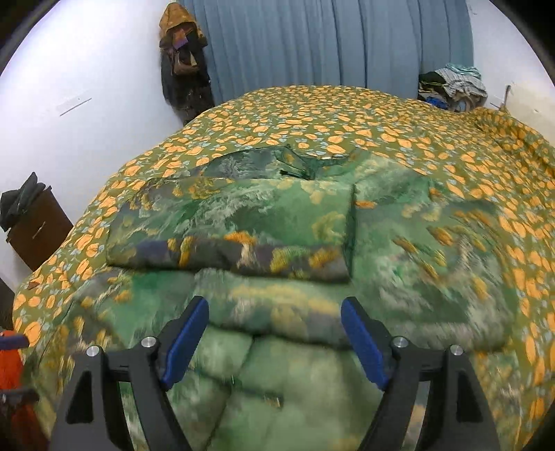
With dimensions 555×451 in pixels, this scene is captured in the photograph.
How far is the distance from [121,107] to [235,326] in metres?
2.27

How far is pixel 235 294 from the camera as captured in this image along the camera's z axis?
17.4 cm

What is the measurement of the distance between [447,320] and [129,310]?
0.959 feet

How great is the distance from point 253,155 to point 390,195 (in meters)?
0.24

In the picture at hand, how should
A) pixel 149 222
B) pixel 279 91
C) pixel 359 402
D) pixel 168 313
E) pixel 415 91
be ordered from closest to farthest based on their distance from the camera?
pixel 359 402, pixel 168 313, pixel 149 222, pixel 279 91, pixel 415 91

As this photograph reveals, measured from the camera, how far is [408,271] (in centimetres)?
16.1

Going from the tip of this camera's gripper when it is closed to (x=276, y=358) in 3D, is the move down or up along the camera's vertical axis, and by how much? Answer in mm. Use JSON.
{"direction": "down", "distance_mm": 50}

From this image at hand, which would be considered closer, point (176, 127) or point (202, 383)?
point (202, 383)

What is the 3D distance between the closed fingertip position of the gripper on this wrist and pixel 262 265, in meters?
0.06

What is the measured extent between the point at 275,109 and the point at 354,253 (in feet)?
2.71

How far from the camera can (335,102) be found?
2.767 ft

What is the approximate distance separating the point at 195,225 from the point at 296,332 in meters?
0.16

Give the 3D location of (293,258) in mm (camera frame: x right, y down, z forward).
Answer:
(16, 17, 188)

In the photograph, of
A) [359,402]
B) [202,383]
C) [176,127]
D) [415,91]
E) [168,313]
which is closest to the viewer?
[359,402]

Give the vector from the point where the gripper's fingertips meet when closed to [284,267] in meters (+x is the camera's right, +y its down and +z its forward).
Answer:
(0.008, -0.012, 0.057)

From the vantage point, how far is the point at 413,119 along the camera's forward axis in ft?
2.17

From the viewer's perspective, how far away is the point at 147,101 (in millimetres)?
1608

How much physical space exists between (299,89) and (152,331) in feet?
4.87

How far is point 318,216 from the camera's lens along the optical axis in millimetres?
218

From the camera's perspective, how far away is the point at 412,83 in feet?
4.36

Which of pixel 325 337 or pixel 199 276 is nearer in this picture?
pixel 325 337

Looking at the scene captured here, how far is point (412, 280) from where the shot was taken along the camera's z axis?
0.504ft

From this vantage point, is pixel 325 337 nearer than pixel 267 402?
No

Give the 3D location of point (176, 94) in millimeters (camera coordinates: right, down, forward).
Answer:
(-1048, -1554, 1733)

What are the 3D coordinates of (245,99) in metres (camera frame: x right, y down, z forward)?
(-0.166, -0.802, 1.023)

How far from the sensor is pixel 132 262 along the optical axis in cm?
22.0

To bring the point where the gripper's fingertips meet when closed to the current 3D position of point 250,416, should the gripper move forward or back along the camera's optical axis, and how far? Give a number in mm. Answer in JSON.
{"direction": "back", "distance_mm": 22}
